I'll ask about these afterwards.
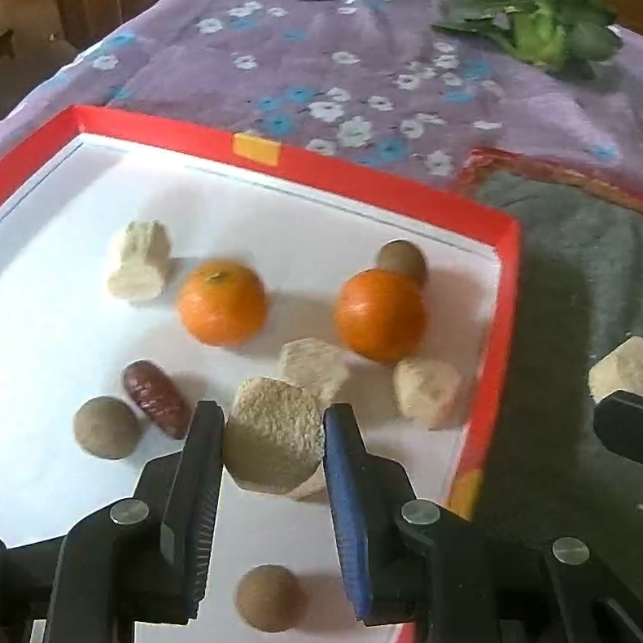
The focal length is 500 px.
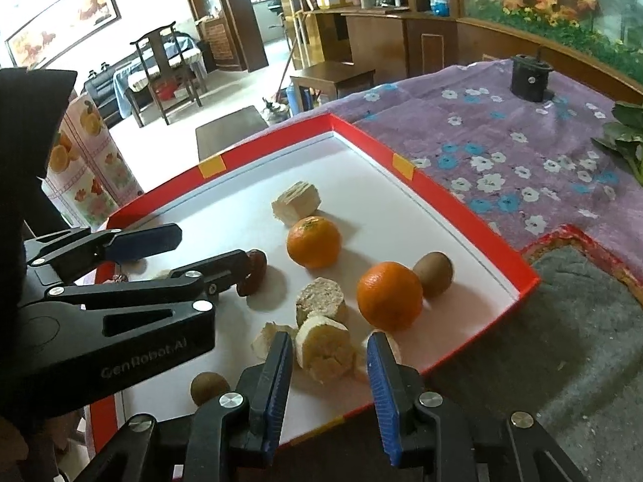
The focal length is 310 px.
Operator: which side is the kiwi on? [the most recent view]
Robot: right
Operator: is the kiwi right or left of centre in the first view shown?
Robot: left
